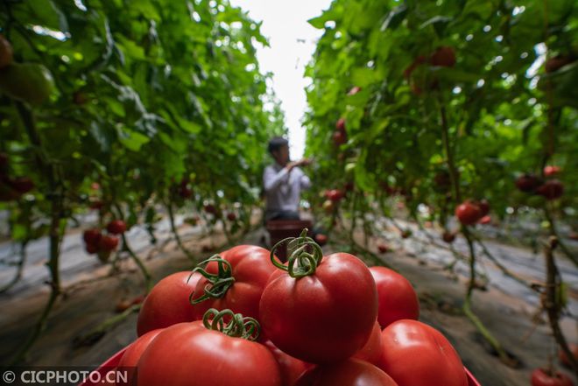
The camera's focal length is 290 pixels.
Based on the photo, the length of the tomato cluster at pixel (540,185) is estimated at 14.0 centimetres.
